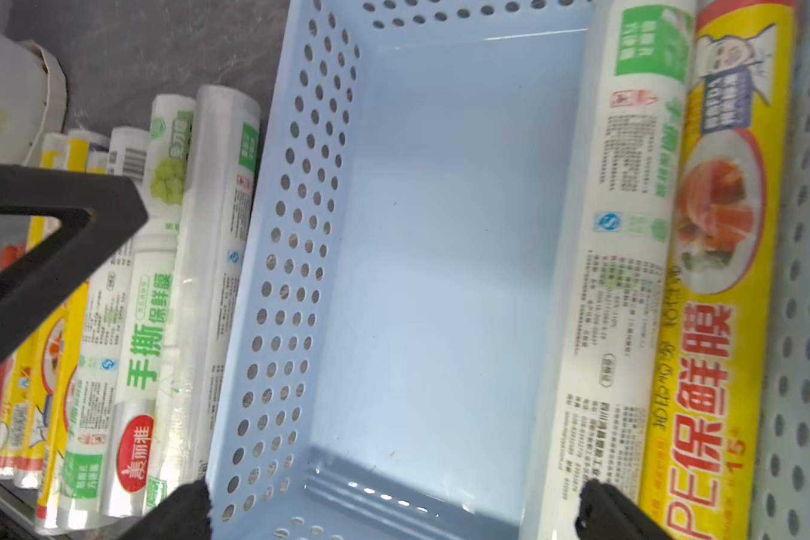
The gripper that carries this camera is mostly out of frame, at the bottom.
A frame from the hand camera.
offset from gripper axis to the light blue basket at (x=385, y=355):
left 4 mm; down 71 mm
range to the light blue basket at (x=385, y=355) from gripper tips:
172 mm
